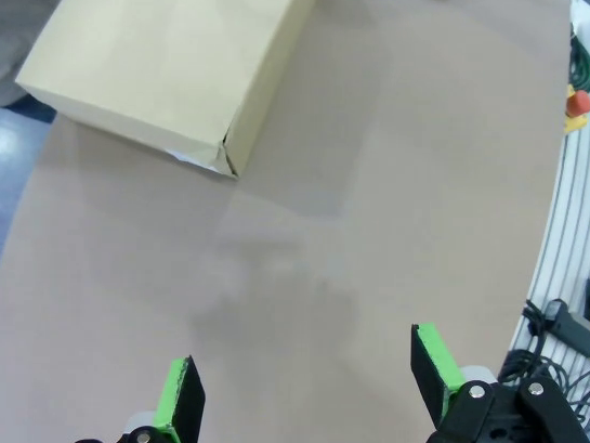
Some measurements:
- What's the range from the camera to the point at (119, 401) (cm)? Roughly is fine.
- It's 37 centimeters away.
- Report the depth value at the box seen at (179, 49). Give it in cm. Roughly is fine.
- The camera is 29 centimeters from the box seen at (179, 49).
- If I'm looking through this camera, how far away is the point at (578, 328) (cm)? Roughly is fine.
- Somewhere near 50 centimeters.
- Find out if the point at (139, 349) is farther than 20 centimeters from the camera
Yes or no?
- Yes
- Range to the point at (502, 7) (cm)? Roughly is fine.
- Roughly 44 centimeters.
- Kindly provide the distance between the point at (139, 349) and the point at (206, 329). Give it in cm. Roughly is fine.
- About 8 centimeters apart.
